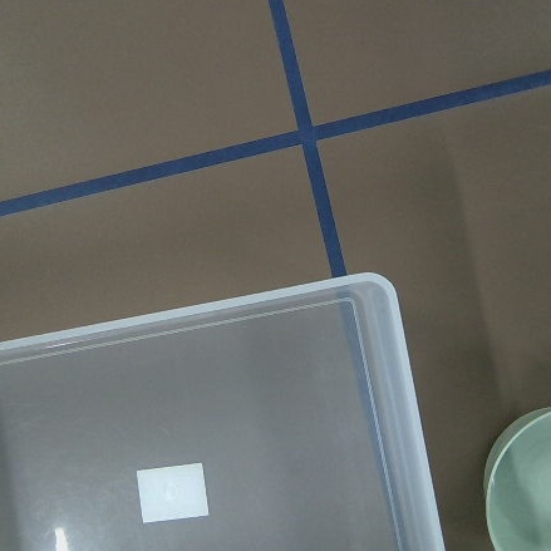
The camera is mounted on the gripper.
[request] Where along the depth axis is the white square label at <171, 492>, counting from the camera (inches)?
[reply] 15.3 inches
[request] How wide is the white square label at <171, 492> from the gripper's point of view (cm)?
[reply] 4.4 centimetres
